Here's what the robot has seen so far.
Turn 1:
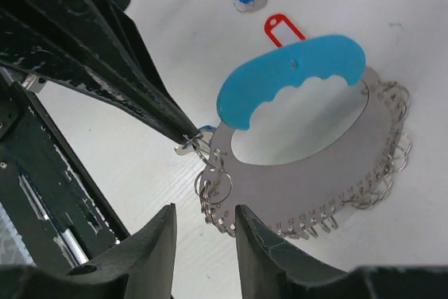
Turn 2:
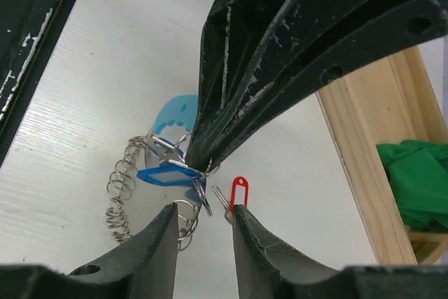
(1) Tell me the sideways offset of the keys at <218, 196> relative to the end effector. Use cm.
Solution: right 1.2 cm
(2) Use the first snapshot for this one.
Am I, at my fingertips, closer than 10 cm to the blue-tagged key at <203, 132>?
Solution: yes
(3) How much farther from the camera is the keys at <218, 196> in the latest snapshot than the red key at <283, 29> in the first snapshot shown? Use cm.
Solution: 8.8 cm
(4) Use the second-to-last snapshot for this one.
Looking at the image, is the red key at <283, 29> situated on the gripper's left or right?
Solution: right
